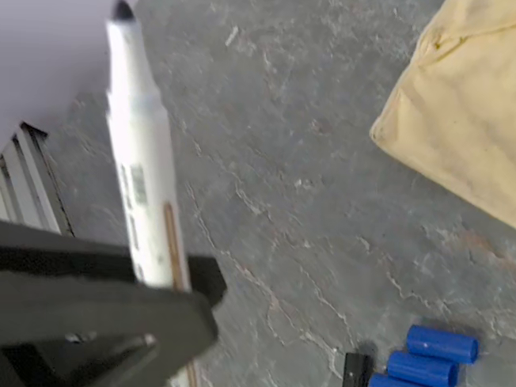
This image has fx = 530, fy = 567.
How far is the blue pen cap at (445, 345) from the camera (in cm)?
25.8
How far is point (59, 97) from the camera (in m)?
0.622
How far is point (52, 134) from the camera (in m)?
0.583
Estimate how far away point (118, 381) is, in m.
0.145
